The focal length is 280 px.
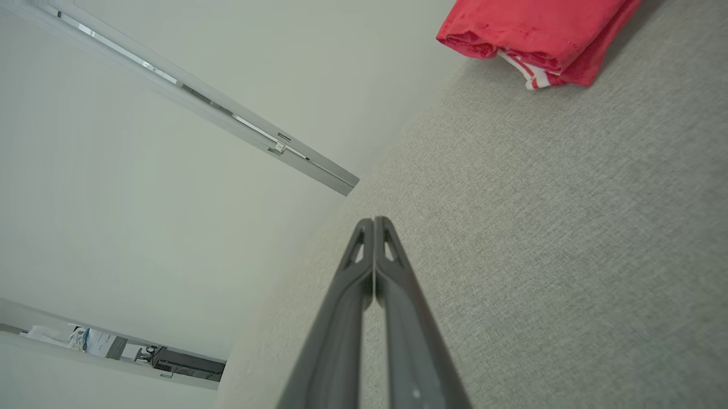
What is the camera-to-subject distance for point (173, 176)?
77.0cm

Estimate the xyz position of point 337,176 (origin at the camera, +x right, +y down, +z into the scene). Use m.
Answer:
(-0.080, -0.083, 0.830)

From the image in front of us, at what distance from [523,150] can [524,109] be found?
0.042 metres

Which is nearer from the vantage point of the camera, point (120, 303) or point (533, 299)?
point (533, 299)

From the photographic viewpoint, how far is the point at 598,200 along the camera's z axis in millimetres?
150

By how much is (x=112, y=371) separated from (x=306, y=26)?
115.6 centimetres

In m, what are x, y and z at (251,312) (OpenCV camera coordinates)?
(-0.438, 0.415, 1.077)

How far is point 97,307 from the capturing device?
3.209ft

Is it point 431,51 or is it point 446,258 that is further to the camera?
point 431,51

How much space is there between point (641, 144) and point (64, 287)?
4.763 feet

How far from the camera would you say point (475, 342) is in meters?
0.171

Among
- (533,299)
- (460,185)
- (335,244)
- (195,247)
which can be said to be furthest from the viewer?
(195,247)

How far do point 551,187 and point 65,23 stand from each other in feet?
3.048

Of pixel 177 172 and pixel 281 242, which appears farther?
pixel 281 242

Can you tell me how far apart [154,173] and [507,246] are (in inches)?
35.05

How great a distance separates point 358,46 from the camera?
25.65 inches

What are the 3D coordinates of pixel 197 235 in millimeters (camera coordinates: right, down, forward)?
(-526, 97, 877)

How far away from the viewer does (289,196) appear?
0.844 m

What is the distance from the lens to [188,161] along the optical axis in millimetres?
753

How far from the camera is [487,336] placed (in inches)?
6.59

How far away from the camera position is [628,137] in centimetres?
15.1

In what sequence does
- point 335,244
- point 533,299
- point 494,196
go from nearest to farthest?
point 533,299
point 494,196
point 335,244

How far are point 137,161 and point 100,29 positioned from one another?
0.311m
